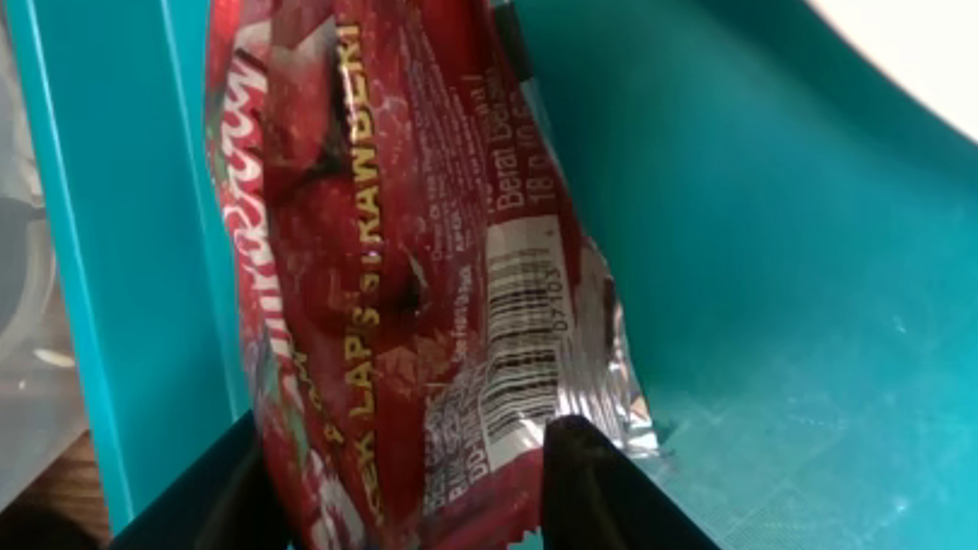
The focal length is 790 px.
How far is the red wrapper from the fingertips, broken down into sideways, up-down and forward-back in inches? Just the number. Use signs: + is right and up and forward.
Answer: [+0, +1, +0]
